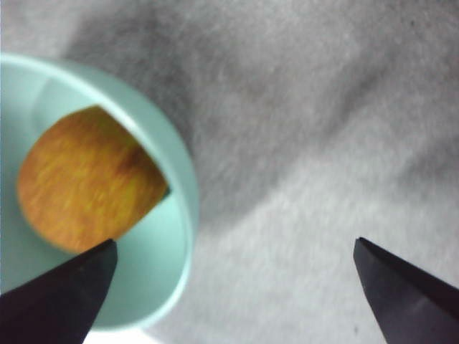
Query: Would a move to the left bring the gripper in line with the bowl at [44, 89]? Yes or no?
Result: Yes
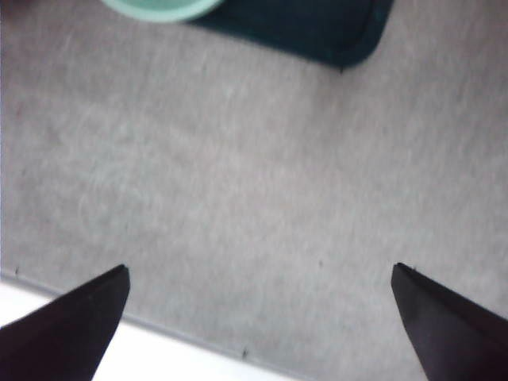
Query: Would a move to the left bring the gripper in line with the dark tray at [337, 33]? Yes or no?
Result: No
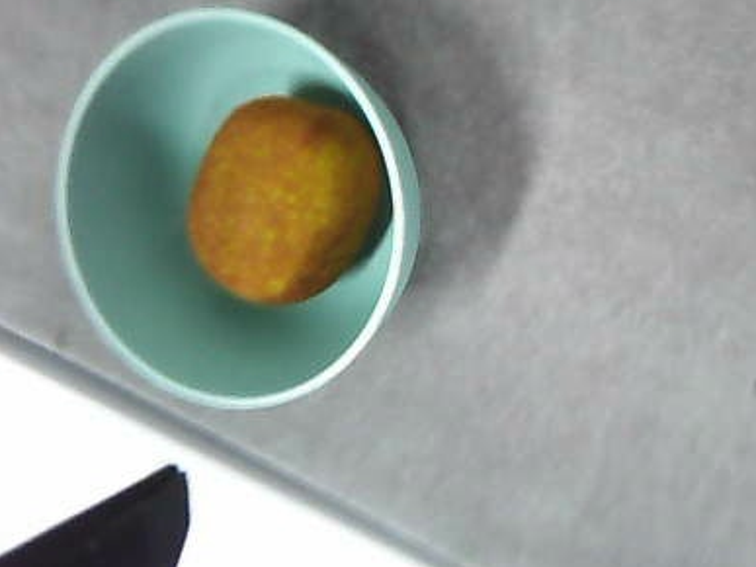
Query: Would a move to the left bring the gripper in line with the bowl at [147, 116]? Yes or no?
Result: Yes
